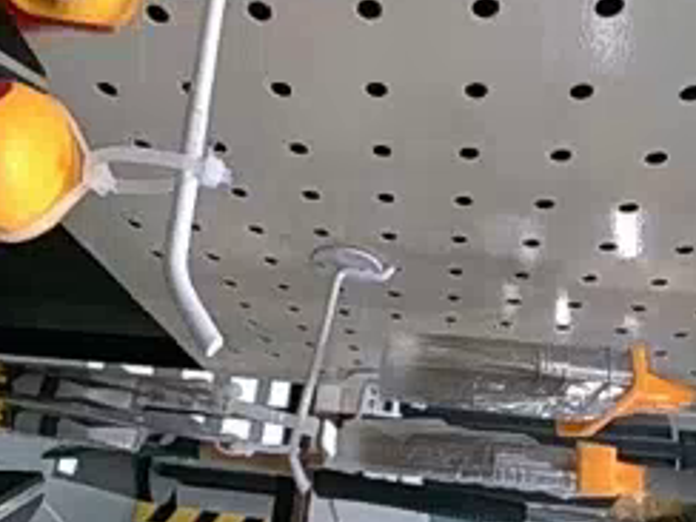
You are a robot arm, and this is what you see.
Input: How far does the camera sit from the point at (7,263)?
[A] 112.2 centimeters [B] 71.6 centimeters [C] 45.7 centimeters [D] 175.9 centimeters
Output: [C]
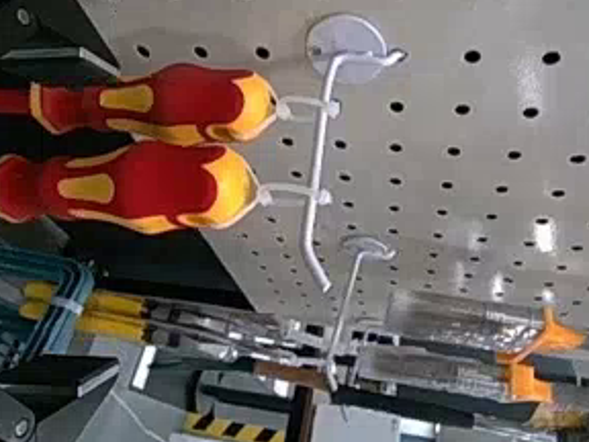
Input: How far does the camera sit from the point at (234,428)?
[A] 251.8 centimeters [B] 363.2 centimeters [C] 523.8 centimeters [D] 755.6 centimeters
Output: [A]
